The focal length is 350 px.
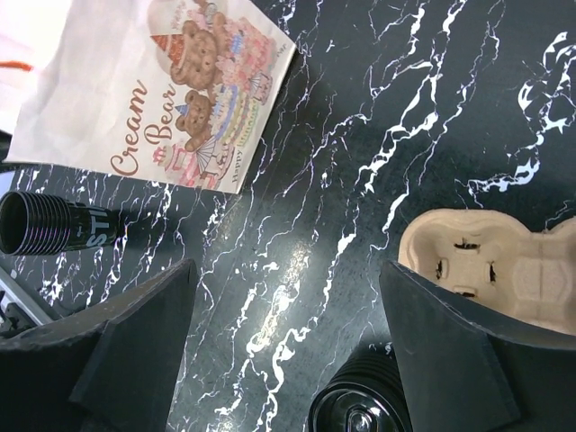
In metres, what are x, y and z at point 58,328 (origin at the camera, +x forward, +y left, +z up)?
(0.078, 0.052, -0.024)

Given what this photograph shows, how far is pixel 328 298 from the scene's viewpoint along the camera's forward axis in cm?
41.8

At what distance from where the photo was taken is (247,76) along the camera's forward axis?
405 millimetres

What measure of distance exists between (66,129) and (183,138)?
0.372 feet

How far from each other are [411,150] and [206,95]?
22.8cm

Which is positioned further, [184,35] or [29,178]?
[29,178]

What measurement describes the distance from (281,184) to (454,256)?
0.733 ft

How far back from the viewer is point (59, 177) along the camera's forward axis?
670 millimetres

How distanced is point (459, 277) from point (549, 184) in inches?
4.84

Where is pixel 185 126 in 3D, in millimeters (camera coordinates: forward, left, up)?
(364, 109, 97)

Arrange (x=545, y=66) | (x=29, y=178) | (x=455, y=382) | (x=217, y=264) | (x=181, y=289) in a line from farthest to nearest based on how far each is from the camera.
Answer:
(x=29, y=178) > (x=217, y=264) > (x=545, y=66) > (x=181, y=289) > (x=455, y=382)

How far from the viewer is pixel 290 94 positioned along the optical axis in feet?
1.51

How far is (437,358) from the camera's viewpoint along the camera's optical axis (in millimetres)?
91

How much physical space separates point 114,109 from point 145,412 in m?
0.27

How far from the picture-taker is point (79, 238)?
0.52m

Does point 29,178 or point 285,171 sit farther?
point 29,178

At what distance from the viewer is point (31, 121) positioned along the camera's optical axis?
256 millimetres

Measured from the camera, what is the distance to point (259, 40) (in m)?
0.40

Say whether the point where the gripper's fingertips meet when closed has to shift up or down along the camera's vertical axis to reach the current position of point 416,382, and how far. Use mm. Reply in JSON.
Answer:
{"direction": "down", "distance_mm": 31}

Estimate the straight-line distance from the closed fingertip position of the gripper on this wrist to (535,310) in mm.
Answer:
225

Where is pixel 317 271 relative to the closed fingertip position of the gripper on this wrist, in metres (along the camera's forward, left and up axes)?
(0.277, -0.033, -0.043)

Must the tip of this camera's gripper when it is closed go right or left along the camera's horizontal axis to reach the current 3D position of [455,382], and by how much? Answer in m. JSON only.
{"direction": "right", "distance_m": 0.040}

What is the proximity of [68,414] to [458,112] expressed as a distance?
40.2 centimetres

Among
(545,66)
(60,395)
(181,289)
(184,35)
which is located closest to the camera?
(60,395)

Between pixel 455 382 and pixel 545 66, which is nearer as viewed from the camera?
pixel 455 382

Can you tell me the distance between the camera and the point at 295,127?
452 millimetres

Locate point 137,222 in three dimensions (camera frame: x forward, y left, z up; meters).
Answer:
(0.569, 0.250, -0.005)
